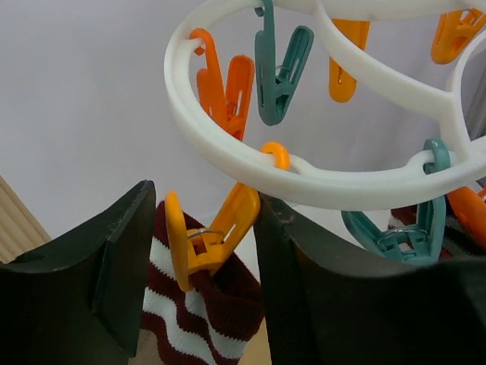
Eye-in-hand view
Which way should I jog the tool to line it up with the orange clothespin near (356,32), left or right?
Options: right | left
right
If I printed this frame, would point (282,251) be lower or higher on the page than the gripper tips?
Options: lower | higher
lower
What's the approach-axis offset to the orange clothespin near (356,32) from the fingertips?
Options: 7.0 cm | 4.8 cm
7.0 cm
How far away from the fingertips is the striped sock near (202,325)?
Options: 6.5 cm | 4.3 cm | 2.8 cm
6.5 cm
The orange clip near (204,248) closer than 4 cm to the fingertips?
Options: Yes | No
Yes
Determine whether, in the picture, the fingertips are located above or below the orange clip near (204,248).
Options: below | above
above
